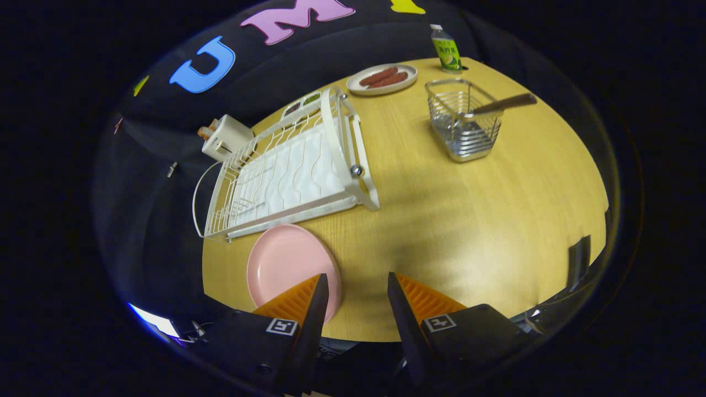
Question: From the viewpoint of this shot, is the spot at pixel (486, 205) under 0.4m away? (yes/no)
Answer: Yes

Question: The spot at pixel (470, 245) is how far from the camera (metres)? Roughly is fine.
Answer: 0.17m

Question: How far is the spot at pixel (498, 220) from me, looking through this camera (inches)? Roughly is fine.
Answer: 7in

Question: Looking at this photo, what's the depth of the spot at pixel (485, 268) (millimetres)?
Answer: 156mm

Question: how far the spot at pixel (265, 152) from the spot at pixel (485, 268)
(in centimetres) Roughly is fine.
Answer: 51cm

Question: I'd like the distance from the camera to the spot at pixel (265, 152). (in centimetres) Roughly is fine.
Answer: 40cm

